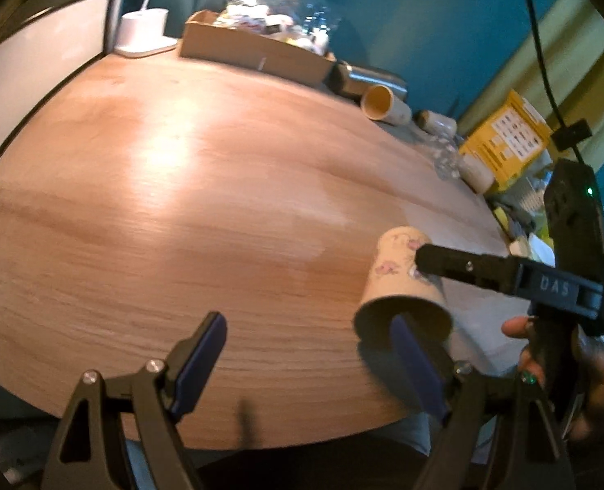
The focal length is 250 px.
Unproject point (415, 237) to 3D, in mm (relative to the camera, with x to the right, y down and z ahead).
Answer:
(91, -6, 186)

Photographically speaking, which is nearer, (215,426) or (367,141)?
(215,426)

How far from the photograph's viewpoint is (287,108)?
310 mm

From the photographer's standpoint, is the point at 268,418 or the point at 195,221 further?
the point at 195,221

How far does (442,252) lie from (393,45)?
1.731 ft

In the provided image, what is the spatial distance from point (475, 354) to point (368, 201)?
226 mm

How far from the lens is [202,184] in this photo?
7.51 inches

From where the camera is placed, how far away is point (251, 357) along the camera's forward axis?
0.465ft

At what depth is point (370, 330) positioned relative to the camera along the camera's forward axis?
0.187 metres

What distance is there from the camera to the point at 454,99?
495 mm

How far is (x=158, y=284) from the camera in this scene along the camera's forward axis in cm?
13.8

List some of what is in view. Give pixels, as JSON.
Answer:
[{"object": "teal wall", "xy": [423, 36]}, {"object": "yellow-green curtain", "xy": [570, 69]}]

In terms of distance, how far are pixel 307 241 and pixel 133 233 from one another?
135 millimetres

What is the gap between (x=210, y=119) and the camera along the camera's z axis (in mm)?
236

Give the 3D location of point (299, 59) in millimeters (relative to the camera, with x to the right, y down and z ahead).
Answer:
(-5, -310, 335)

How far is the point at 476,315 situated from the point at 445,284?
0.073 meters

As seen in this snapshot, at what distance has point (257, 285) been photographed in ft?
0.552

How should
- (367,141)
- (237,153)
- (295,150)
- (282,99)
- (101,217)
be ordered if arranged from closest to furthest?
(101,217)
(237,153)
(295,150)
(282,99)
(367,141)
